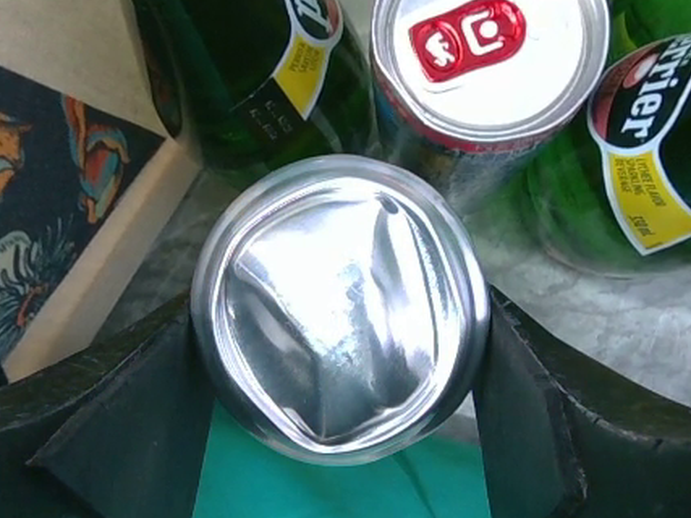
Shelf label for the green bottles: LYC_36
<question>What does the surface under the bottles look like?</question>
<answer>Grey and mottled</answer>
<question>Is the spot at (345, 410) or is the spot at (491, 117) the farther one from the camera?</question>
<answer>The spot at (491, 117)</answer>
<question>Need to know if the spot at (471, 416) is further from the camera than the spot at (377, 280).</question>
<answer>Yes</answer>
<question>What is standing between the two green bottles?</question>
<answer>A can with a red pull tab stands between the two green bottles.</answer>
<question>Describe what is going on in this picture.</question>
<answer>Dark gripper fingers hold a shiny metal can with a dented end facing the camera. Behind it are drink containers, including green bottles with yellow on their labels. A patterned dark item with a tan edge is on the left, and something teal is at the bottom.</answer>
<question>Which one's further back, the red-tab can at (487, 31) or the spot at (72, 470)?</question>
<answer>The red-tab can at (487, 31)</answer>
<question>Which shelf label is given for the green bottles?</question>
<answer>The shelf label for the green bottles is LYC_36.</answer>
